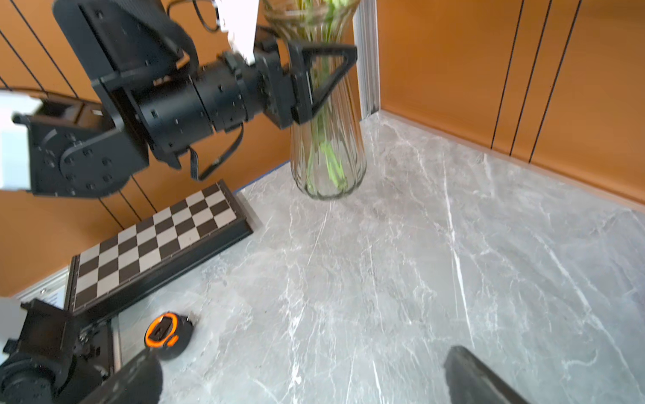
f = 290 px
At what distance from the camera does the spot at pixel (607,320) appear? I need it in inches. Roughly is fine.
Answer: About 14 inches from the camera.
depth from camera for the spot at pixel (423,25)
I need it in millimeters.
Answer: It's 612 millimeters away.
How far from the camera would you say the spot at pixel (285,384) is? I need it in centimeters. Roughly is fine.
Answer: 35 centimeters from the camera.
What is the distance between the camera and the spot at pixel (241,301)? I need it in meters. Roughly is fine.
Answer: Looks like 0.44 meters.
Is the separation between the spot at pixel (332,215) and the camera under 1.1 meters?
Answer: Yes.
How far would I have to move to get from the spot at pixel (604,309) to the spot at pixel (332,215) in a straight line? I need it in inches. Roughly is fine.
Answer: Approximately 14 inches.
